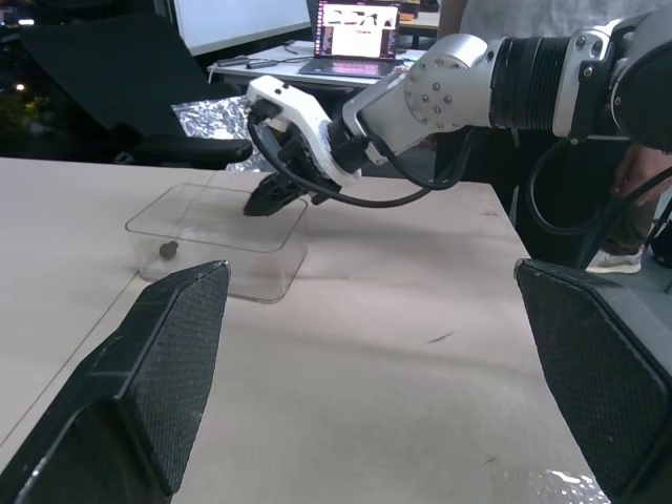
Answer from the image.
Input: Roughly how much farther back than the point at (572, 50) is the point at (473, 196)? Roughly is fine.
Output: 0.30 meters.
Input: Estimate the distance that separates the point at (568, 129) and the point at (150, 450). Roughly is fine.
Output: 0.29 meters.
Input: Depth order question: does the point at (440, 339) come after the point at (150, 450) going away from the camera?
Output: Yep.
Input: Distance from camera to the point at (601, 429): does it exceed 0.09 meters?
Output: Nope.
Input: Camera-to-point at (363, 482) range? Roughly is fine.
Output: 0.23 meters.
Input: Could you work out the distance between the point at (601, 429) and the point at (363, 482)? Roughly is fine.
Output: 0.20 meters.
